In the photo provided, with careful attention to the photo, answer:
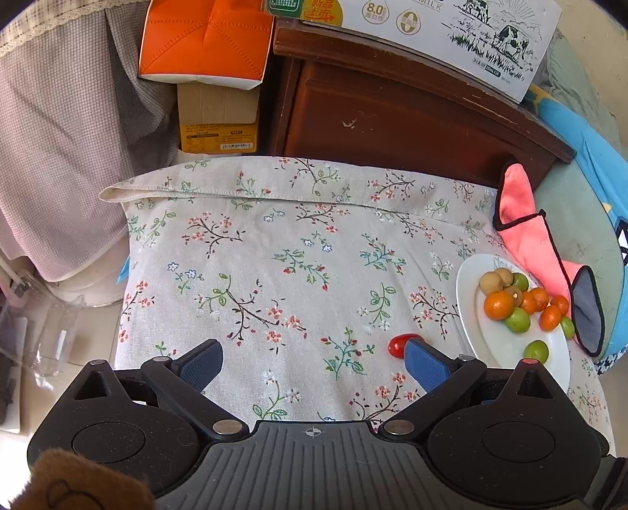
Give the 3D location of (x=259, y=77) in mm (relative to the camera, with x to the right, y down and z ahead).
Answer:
(-70, -244, 306)

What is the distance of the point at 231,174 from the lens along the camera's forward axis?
28.8 cm

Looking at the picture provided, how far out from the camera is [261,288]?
237 millimetres

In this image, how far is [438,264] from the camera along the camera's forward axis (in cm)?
30.1

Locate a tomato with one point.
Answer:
[398,344]

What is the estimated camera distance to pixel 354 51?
21.3 centimetres

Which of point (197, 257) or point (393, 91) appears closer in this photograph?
point (197, 257)

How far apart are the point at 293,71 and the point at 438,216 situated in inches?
10.05

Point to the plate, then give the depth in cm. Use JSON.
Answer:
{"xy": [499, 345], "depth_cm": 24.7}

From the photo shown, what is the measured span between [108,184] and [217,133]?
0.19m

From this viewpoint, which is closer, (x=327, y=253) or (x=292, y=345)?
(x=292, y=345)

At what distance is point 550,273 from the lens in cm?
33.2

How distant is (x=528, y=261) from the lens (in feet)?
1.18

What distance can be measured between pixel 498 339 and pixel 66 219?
0.59 metres

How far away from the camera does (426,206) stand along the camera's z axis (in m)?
0.36

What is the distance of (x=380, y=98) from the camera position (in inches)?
10.67

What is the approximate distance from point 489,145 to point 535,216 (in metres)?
0.14

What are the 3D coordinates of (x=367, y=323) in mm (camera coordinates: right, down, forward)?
(43, 43, 240)
